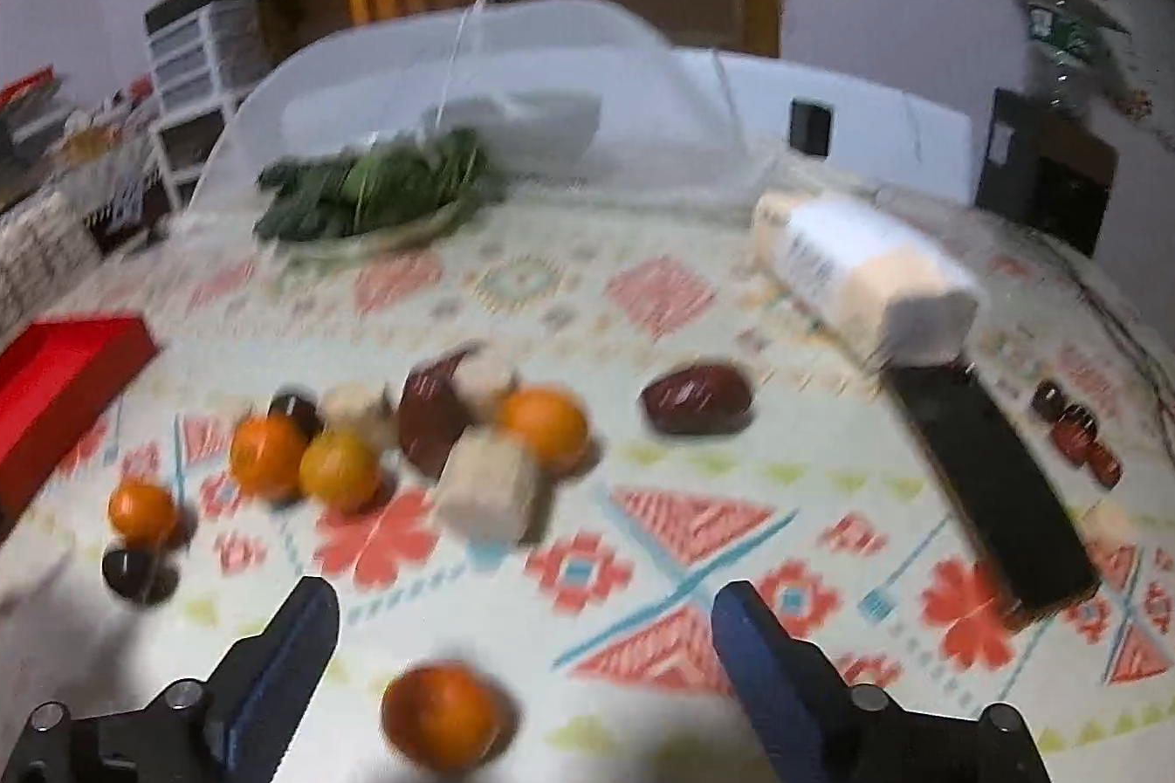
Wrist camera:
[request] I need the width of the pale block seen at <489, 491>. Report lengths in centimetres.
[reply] about 3.5 centimetres
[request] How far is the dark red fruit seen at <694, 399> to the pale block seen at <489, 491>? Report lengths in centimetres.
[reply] about 9.7 centimetres
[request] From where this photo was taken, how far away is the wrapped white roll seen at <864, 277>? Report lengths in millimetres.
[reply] about 232 millimetres
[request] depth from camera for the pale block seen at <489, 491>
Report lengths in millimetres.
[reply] about 181 millimetres
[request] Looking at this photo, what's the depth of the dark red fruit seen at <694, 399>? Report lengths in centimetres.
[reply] about 21.7 centimetres
